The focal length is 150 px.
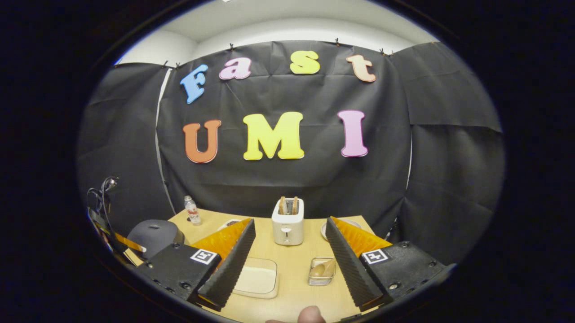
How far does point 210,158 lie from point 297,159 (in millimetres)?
548

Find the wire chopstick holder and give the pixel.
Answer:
(321, 271)

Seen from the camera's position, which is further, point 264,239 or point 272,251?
point 264,239

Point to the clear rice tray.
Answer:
[257, 279]

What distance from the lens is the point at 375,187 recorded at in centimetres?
75.6

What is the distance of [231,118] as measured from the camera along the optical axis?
787 mm

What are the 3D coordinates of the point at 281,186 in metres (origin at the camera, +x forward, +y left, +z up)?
(0.801, 0.039, -0.148)

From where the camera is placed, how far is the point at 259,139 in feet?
2.629

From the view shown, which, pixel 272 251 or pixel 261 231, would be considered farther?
pixel 261 231

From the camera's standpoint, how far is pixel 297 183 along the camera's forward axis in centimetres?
79.9

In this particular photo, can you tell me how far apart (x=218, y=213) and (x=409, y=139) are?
135.0 cm

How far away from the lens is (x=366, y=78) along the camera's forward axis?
69.2cm

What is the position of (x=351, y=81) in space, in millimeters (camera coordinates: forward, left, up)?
(709, -407, 600)

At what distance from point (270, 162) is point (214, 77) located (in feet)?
2.634

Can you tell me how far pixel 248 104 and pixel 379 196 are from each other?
1.048 metres

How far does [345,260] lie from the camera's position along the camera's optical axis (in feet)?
0.247

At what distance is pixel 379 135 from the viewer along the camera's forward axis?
2.376 ft

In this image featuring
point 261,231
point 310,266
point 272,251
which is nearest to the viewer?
point 310,266

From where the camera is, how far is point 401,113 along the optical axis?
0.685 metres
